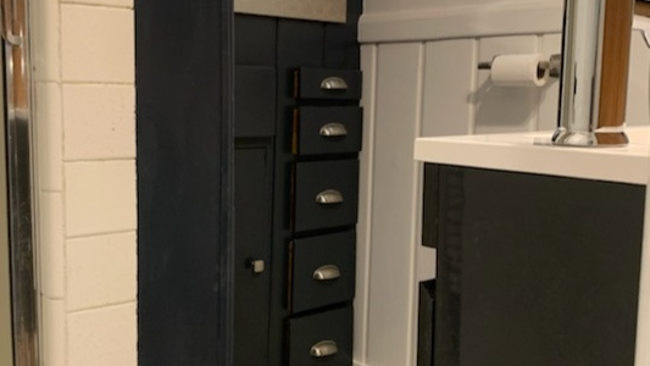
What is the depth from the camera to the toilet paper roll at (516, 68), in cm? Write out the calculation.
Opposite edges: (489, 71), (548, 71)
Actual span across the view ~ 12.8 cm
Span in pixels = 548 - 489 = 59 px
Focal length ~ 720 px
Distance = focal length * actual span / span in pixels = 720 * 12.8 / 59 = 156.2 cm
